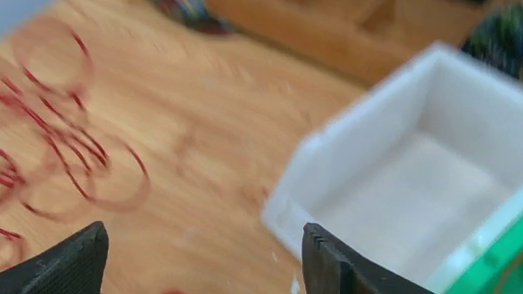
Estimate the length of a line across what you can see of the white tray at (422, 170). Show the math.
Actual size: about 12.3 cm
Opposite edges: (358, 100), (494, 240)
Size in pixels = sqrt((494 - 358)^2 + (240 - 100)^2) = 195 px
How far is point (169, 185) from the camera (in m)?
0.380
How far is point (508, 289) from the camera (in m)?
0.288
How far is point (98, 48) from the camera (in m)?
0.508
